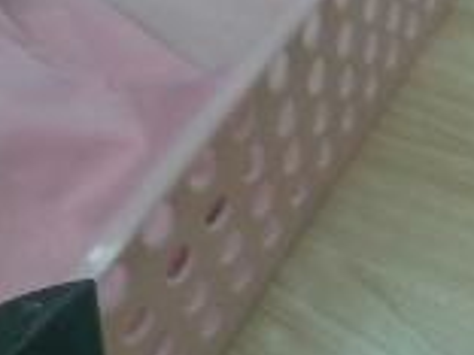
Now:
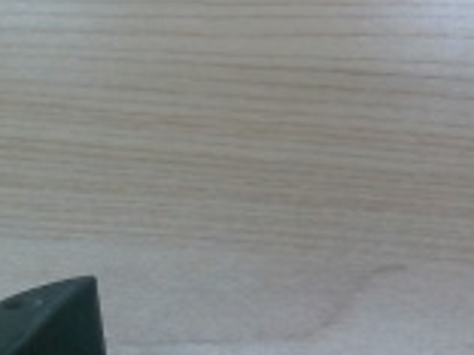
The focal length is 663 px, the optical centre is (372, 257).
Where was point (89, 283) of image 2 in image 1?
on the gripper
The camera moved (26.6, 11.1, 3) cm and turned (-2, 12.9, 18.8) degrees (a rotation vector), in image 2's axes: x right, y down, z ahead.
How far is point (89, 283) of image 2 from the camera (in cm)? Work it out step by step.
In image 1: it moves with the camera, so can't triangulate
Estimated depth ≈ 8.0 cm
